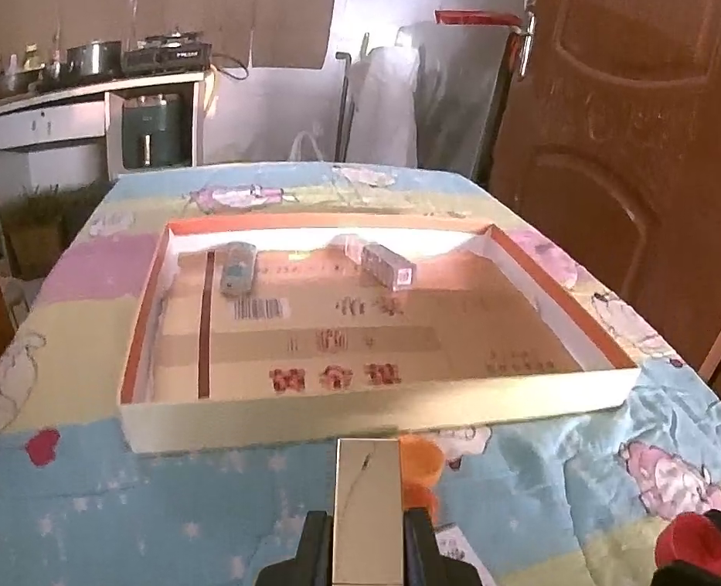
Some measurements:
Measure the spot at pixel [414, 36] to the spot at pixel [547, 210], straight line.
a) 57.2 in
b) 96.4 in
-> a
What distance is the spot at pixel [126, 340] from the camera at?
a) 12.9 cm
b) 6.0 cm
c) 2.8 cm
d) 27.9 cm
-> d
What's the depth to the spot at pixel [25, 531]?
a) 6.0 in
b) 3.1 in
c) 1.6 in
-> a
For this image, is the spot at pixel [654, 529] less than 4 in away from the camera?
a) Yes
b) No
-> b
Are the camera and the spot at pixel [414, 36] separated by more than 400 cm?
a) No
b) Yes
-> a
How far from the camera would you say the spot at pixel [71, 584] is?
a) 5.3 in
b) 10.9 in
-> a
